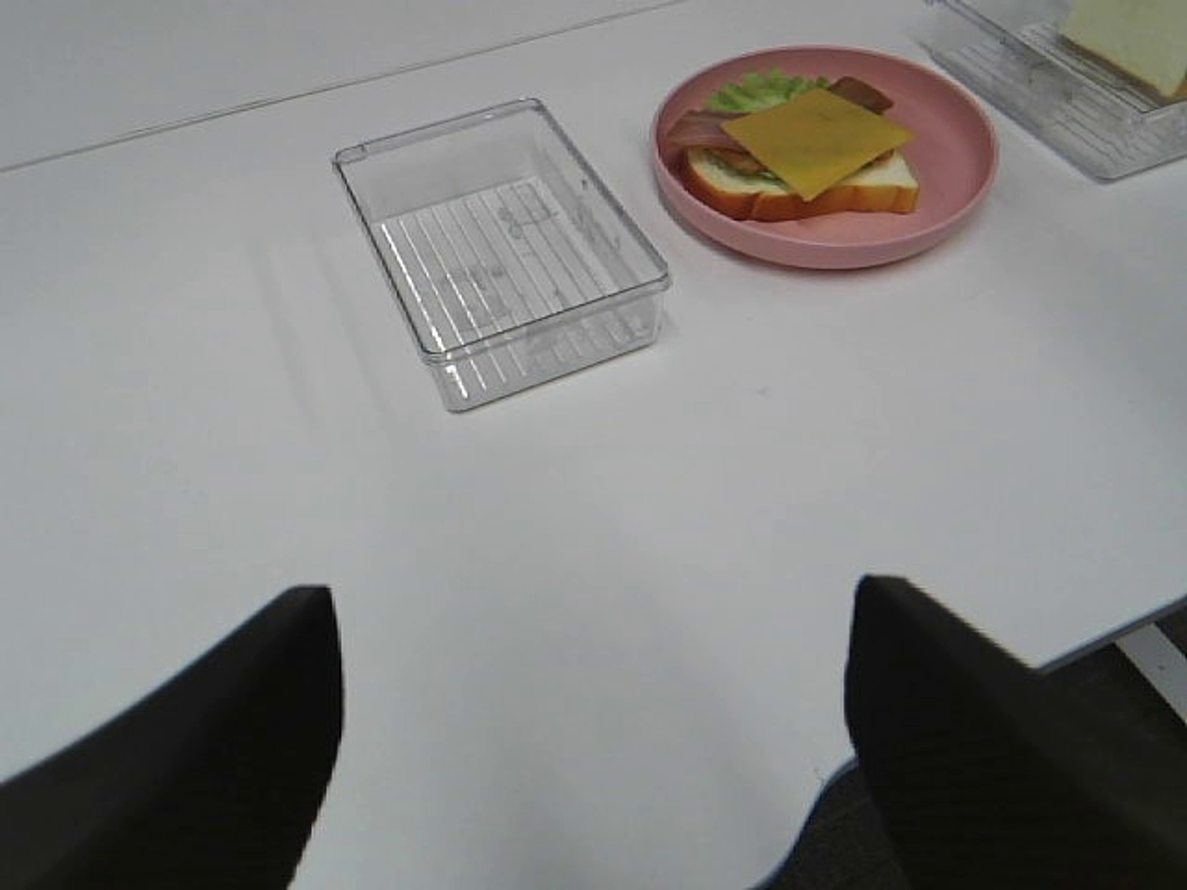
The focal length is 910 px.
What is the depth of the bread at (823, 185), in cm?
53.6
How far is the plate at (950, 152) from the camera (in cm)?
54.1
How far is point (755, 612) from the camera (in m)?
0.393
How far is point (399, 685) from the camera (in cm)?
37.7
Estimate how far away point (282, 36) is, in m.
0.733
